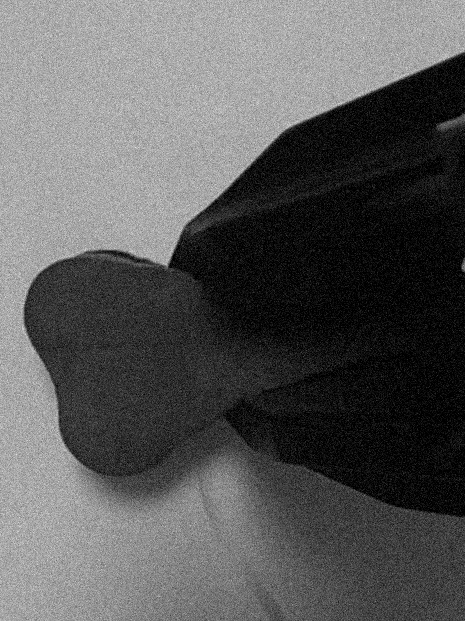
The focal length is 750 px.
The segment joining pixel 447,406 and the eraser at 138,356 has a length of 5 centimetres.
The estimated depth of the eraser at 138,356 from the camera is 13 centimetres.
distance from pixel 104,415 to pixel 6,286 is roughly 4 centimetres
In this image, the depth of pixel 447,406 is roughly 9 centimetres.
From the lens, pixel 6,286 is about 15 centimetres away.
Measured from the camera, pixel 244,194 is 11 centimetres away.
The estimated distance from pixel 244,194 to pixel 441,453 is 4 centimetres.
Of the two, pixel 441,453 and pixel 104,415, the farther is pixel 104,415.
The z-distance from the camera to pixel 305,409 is 11 centimetres.
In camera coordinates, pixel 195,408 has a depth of 13 centimetres.
